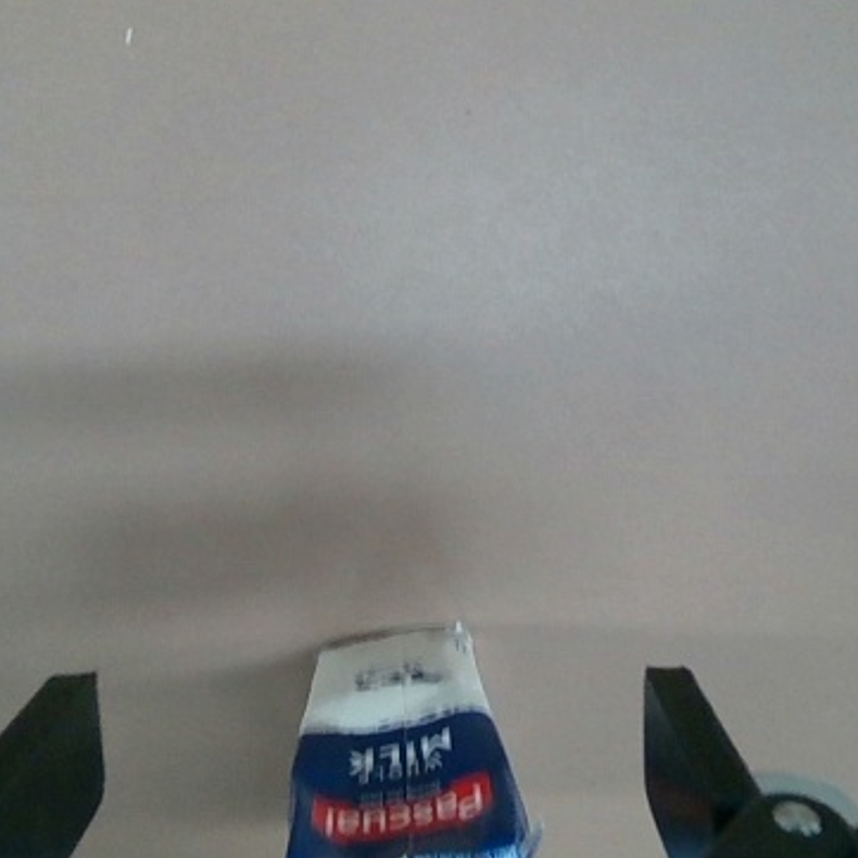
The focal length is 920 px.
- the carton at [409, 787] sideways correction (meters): right 0.005
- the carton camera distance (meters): 0.283
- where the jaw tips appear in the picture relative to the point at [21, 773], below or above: above
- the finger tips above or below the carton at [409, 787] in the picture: above
